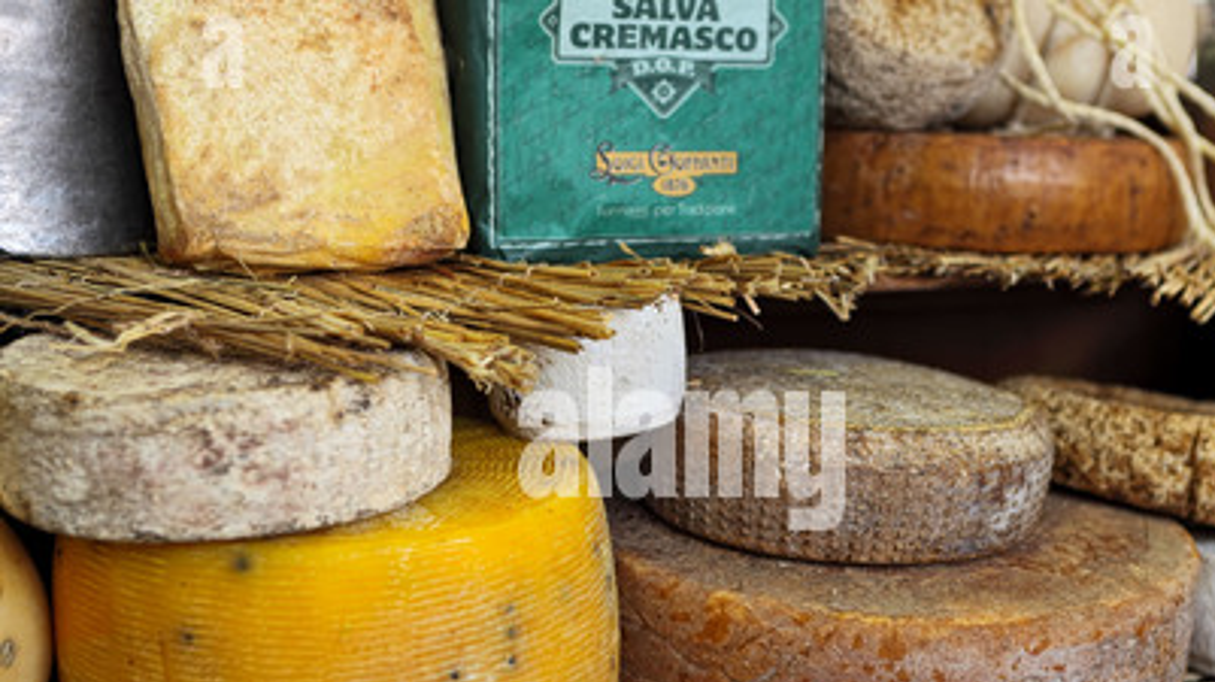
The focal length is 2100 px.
Operator: distance from camera to the block of cheese near (910,647)? [cm]
Robot: ~104.9 cm
Operator: Work out how far the white cheese round near (604,383) is from the camera's viewpoint. [cm]
Robot: ~104.8 cm
Operator: Which of these is closer to the viewer: pixel (774,83) or the cheese with cracked rind near (352,671)?
Robot: the cheese with cracked rind near (352,671)
Operator: please estimate depth for pixel (534,128)
[cm]
Robot: ~108.6 cm
Operator: How far away from the viewer does pixel (601,404) sit? [cm]
Robot: ~105.1 cm
Operator: What depth would a depth sensor at the camera report for pixel (231,410)? [cm]
Robot: ~91.7 cm
